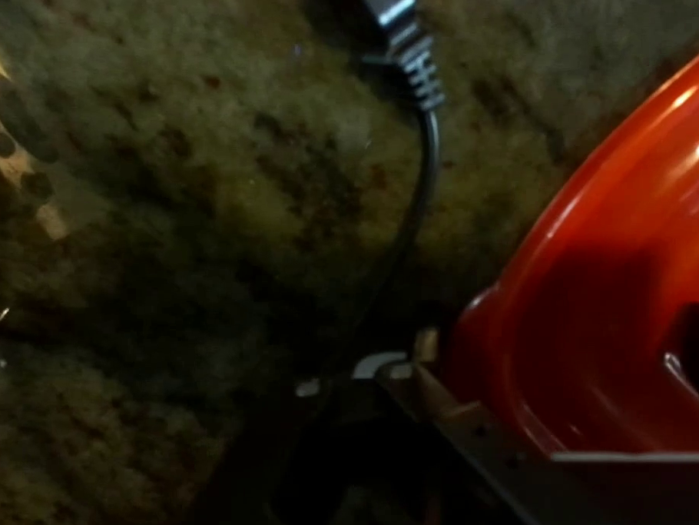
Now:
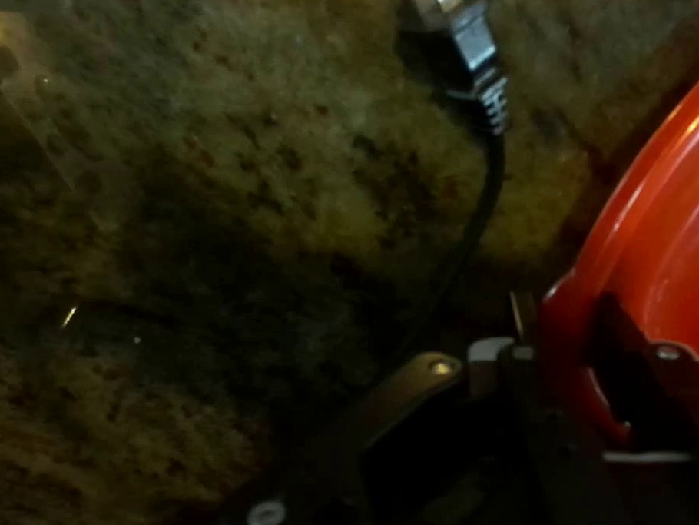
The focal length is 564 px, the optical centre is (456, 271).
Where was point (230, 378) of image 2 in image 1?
[121, 408]
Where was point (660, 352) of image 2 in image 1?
on the gripper
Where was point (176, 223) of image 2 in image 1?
[39, 221]
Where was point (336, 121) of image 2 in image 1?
[231, 95]
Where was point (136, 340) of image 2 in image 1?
[1, 363]
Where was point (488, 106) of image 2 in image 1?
[410, 73]
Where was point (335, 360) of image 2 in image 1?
[249, 385]
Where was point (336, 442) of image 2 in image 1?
on the gripper
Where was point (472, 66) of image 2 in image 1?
[384, 21]
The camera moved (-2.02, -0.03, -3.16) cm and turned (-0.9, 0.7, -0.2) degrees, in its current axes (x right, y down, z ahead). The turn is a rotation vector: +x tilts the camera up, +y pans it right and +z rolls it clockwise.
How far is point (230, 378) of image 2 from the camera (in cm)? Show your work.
In image 1: (121, 408)
Lens distortion: small
Without the rotation = (121, 408) rotated by (0.9, -0.7, 0.2) degrees = (112, 398)
Parallax in x = 112 - 230 = -118 px
Pixels from centre = 112 - 456 = -344 px
Depth = (focal length * move right - pixels from centre * move ahead) / parallax = (564 * (-2.02) - (-344) * (-3.16)) / (-118) = (-1139.28 - 1087.04) / (-118) = -2226.32 / (-118) = 18.9 cm
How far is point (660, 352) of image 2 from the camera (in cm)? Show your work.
In image 1: it moves with the camera, so can't triangulate
Depth by eye: about 12.7 cm
